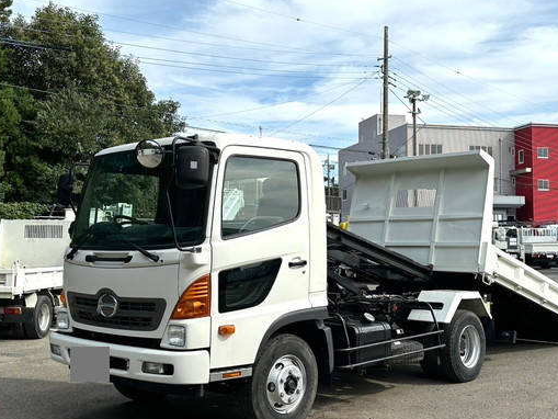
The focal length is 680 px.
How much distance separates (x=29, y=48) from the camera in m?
28.9

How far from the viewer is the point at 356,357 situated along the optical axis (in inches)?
254

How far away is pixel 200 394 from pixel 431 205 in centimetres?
459

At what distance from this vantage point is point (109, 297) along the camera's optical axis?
18.4 ft

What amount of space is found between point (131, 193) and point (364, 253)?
293 centimetres

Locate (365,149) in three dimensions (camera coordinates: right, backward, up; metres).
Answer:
(7.58, -58.80, 5.23)

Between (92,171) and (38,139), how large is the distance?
857 inches

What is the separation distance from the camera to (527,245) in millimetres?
27852

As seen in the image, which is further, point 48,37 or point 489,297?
point 48,37

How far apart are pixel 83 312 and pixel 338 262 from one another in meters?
2.98

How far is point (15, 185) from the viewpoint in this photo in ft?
87.3

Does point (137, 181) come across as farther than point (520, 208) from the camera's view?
No

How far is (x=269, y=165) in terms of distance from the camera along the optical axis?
594cm

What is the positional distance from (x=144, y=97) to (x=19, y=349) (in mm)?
21462

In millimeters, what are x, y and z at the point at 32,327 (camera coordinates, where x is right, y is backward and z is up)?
(-4036, -11309, -1927)

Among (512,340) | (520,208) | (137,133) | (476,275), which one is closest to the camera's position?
(476,275)

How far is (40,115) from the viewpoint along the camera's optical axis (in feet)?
86.1

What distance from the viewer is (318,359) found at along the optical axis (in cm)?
628

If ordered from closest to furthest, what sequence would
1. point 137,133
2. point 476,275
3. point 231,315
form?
point 231,315 < point 476,275 < point 137,133

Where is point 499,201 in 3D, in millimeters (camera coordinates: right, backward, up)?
(15947, -48344, 591)

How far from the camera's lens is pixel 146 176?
19.2 ft

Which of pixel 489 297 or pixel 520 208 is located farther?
pixel 520 208

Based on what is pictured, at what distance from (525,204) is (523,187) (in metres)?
1.42
